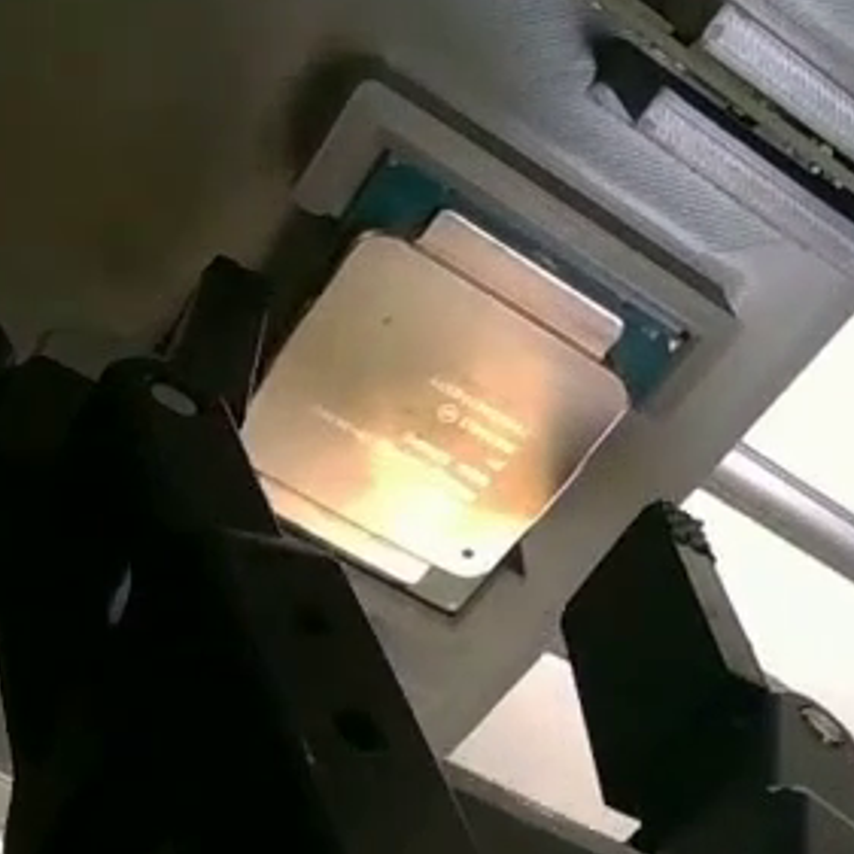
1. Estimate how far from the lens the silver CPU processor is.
15.4 cm, roughly.
